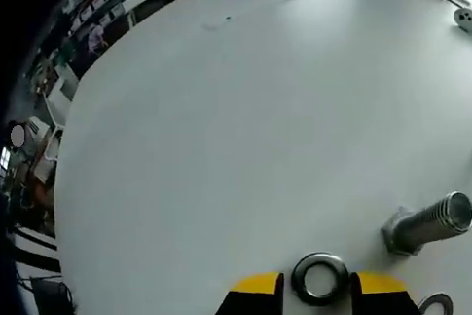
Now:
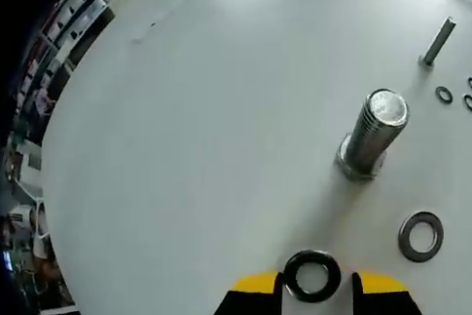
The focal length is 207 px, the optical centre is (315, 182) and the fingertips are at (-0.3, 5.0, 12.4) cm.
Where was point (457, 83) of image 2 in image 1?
out of view
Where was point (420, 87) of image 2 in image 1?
[471, 176]
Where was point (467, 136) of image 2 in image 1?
out of view
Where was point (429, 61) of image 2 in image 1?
out of view
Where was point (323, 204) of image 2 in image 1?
[351, 251]
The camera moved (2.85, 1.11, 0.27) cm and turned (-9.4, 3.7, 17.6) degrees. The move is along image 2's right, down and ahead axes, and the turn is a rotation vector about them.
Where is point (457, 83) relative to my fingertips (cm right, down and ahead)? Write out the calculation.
Match in image 1: out of view, so can't triangulate
Depth by eye ≈ 15.3 cm
Right of the camera ≈ 14.3 cm
Down from the camera ≈ -10.0 cm
Offset = (right, down, depth) - fingertips = (14.3, -10.0, 15.3) - (-0.3, 5.0, 12.4) = (14.6, -15.0, 2.9) cm
Between the fingers? no
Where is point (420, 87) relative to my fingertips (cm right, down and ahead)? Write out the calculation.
Match in image 1: (471, 176)
Lens distortion: too large to triangulate
Depth by eye ≈ 15.1 cm
Right of the camera ≈ 9.3 cm
Down from the camera ≈ -8.4 cm
Offset = (right, down, depth) - fingertips = (9.3, -8.4, 15.1) - (-0.3, 5.0, 12.4) = (9.6, -13.4, 2.7) cm
Between the fingers? no
